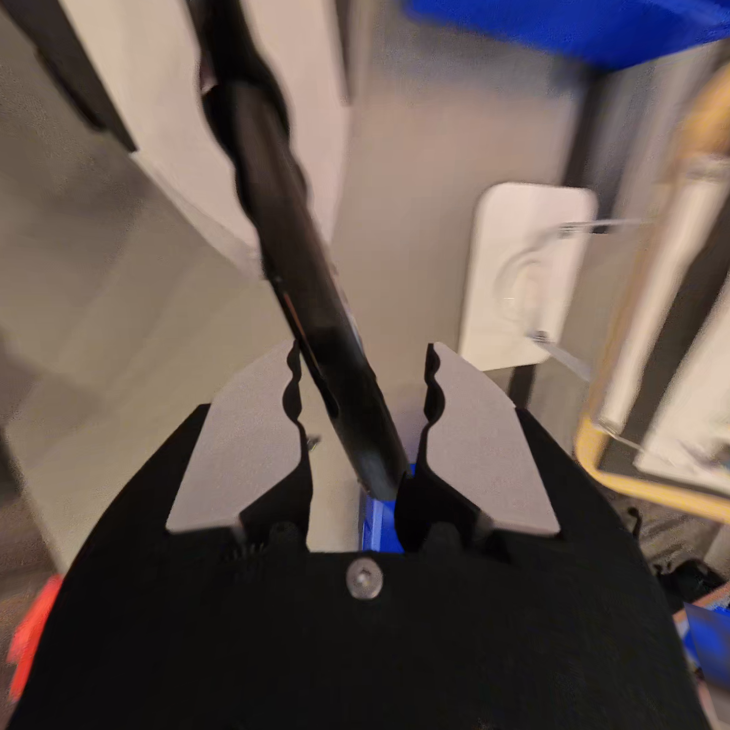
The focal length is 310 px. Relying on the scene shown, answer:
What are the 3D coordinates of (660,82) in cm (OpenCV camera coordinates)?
(34.9, -33.3, 36.1)

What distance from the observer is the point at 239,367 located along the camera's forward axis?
1.047 ft

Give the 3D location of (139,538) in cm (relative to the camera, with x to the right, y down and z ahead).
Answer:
(-4.3, 3.3, 5.8)

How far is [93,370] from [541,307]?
0.51 metres

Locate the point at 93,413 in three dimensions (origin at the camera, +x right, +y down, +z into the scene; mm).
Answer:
(-256, 46, 288)

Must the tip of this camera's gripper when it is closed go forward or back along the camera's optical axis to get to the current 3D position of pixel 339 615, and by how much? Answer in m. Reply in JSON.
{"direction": "back", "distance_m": 0.099}

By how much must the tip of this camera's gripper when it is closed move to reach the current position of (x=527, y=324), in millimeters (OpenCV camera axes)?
(223, -47, 276)

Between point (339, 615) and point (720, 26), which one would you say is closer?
point (339, 615)

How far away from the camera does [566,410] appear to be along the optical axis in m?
0.53

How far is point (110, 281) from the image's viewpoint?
25.9 cm

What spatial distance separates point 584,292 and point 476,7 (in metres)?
0.35

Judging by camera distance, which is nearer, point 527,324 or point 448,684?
point 448,684

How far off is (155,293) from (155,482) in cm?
26.4

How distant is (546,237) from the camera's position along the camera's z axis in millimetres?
379

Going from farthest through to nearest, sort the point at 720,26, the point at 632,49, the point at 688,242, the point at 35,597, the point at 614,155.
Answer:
the point at 35,597 > the point at 614,155 > the point at 632,49 > the point at 720,26 > the point at 688,242

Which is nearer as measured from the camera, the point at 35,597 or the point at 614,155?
the point at 614,155

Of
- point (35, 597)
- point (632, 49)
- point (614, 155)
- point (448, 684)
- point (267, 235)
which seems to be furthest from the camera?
point (35, 597)

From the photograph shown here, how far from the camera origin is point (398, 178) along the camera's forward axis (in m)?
0.31

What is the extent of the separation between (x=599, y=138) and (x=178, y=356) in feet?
1.74

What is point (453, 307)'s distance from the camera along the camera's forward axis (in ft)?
1.25

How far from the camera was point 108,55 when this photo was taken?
79 mm

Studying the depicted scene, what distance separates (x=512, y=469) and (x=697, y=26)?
42.7cm

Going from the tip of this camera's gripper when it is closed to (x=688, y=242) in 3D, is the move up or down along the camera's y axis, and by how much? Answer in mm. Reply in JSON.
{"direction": "up", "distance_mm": 75}

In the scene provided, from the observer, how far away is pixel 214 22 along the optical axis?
3.82 inches

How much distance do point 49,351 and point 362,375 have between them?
0.30m

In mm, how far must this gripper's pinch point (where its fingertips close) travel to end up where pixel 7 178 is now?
293

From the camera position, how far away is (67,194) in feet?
0.76
